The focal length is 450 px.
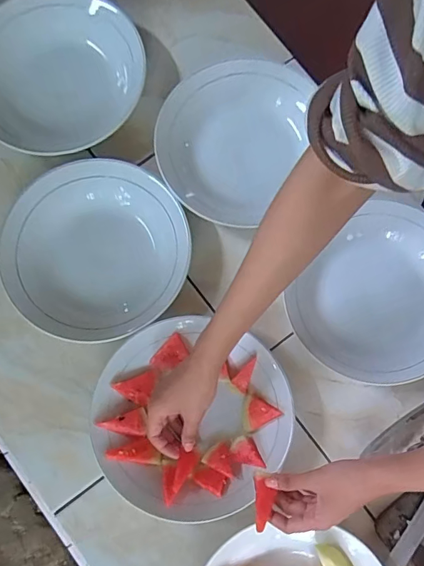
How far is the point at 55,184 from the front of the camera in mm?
598

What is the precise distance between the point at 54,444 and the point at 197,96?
468mm

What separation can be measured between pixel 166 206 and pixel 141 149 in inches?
4.53

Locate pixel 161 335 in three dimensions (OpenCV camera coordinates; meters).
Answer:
(-0.057, 0.068, 0.529)

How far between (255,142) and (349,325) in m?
0.263

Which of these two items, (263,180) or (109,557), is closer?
(109,557)

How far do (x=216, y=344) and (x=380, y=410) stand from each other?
23.2 cm

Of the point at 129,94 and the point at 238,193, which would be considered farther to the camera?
the point at 129,94

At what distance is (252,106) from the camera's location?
2.034ft

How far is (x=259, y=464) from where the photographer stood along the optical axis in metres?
0.473

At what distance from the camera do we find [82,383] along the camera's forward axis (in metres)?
0.546

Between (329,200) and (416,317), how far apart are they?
24.1 cm

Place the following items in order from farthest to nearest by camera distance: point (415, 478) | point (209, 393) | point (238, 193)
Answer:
1. point (238, 193)
2. point (209, 393)
3. point (415, 478)

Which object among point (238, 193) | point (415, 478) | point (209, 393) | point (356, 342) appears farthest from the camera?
point (238, 193)

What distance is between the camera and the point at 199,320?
534 millimetres

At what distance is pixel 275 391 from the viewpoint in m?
0.498

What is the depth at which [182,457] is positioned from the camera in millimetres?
482

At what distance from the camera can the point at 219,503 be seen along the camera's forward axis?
0.461 m

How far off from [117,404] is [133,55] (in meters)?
0.450

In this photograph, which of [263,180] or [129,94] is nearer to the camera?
[263,180]

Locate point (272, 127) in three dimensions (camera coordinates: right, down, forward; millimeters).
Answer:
(82, -189, 615)

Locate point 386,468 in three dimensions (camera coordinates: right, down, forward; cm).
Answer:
(16.0, 17.2, 37.0)

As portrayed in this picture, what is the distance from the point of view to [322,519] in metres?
0.381
